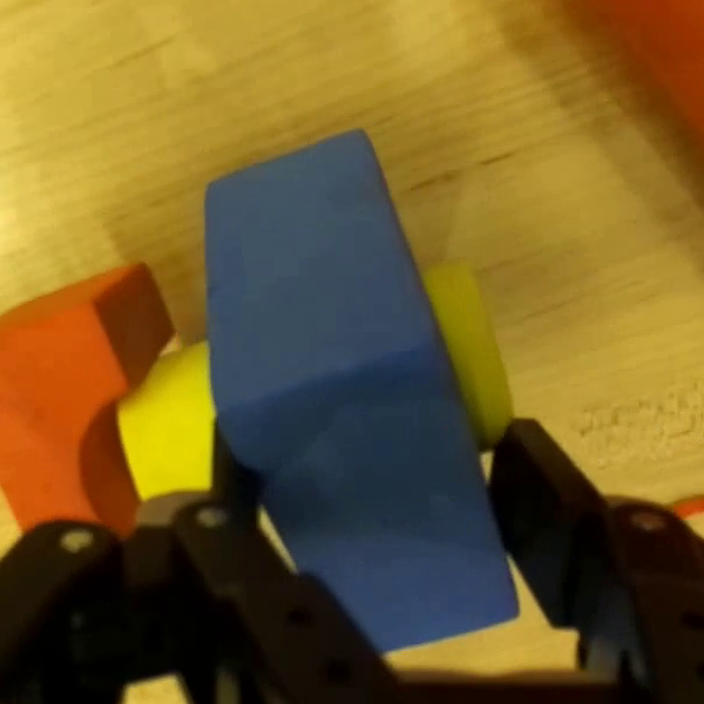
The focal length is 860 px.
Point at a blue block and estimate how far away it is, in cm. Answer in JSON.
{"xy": [334, 383], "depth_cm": 13.7}
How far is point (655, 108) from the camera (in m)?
0.22
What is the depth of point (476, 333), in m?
0.16
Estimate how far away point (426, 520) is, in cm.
15.1
